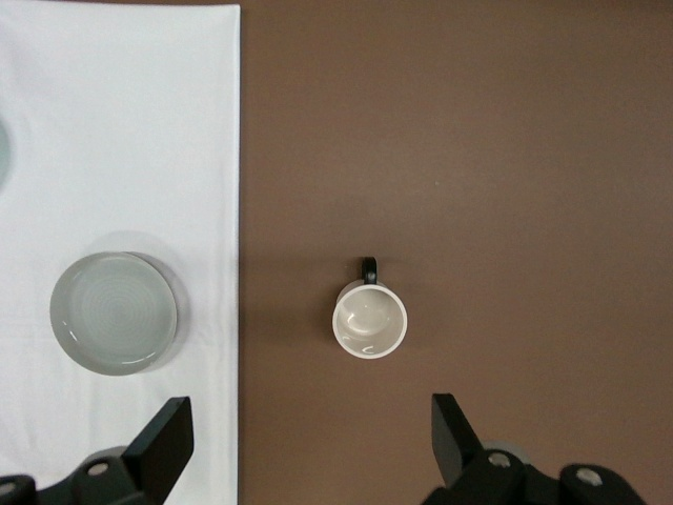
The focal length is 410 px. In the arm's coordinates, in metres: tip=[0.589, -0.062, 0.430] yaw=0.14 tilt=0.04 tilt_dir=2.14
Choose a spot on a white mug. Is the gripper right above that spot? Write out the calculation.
White mug: at (370, 315)
Going straight down, the gripper lands at: (334, 272)
Error right in the picture ≈ 0.052 m
Error up in the picture ≈ -0.063 m
Picture right, in the arm's axes = (cos(yaw), sin(yaw)) = (cos(0.14), sin(0.14)) = (0.990, 0.140)
Picture up, in the arm's axes = (-sin(yaw), cos(yaw)) = (-0.140, 0.990)
Move = error right × picture right + error up × picture up = 0.052 × (0.990, 0.140) + (-0.063) × (-0.140, 0.990) = (0.060, -0.055) m
Target = tip + move = (0.589, -0.062) + (0.060, -0.055) = (0.649, -0.117) m
Length of the move = √(0.060² + (-0.055)²) = 0.081 m
Lined up (within 0.02 m)? 0.081 ≥ 0.02, so no
